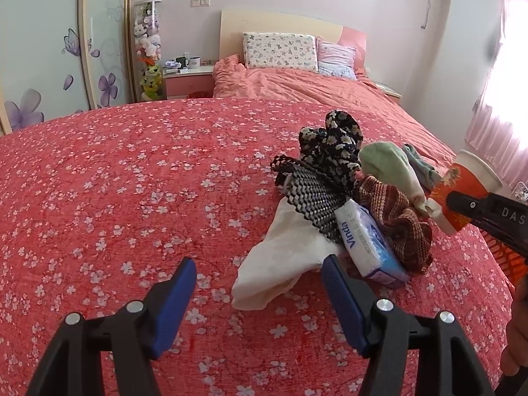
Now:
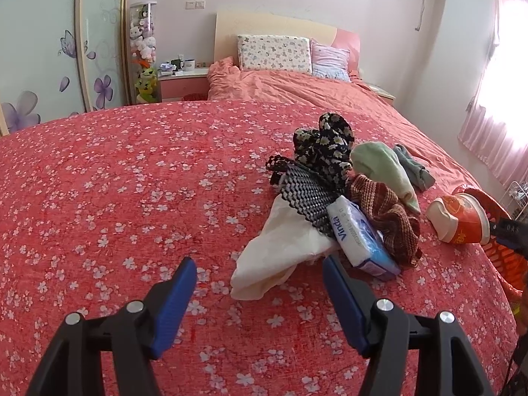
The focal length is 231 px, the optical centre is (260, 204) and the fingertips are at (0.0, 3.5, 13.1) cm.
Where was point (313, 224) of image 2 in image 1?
[321, 230]
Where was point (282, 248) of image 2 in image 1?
[288, 255]
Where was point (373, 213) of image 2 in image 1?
[383, 218]
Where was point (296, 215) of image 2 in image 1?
[302, 220]
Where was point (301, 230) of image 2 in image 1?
[308, 236]
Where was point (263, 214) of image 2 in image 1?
[267, 216]
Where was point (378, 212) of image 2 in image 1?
[389, 217]
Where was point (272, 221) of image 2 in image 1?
[277, 226]
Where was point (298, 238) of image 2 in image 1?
[304, 245]
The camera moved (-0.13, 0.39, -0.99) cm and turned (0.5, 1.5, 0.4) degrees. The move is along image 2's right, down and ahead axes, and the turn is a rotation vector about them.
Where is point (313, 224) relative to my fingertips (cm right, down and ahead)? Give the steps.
In image 1: (321, 230)
Lens distortion: small
Without the rotation = (321, 230) rotated by (-0.5, -1.5, -0.4) degrees = (315, 231)
Parallax in y = 231 - 224 = 7 px, too small to triangulate
Depth by eye: about 14.7 cm
Right of the camera = (x - centre x) * depth / focal length = (313 - 260) * 14.7 / 231 = 3.4 cm
Down from the camera = (y - centre y) * depth / focal length = (224 - 204) * 14.7 / 231 = 1.3 cm
From the fingertips = (right, down, depth) - fingertips = (3.4, 1.3, 14.7) - (0.0, 3.5, 13.1) = (3.4, -2.2, 1.6) cm
Between the fingers? no
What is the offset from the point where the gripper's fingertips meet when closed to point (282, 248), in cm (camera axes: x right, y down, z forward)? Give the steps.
In image 1: (288, 255)
Lens distortion: small
Without the rotation = (288, 255) rotated by (-0.5, -1.5, -0.4) degrees = (282, 257)
Parallax in y = 257 - 248 = 9 px, too small to triangulate
Depth by eye: about 13.8 cm
Right of the camera = (x - centre x) * depth / focal length = (282 - 260) * 13.8 / 231 = 1.3 cm
Down from the camera = (y - centre y) * depth / focal length = (248 - 204) * 13.8 / 231 = 2.6 cm
From the fingertips = (right, down, depth) - fingertips = (1.3, 2.6, 13.8) - (0.0, 3.5, 13.1) = (1.3, -0.9, 0.7) cm
Between the fingers? maybe
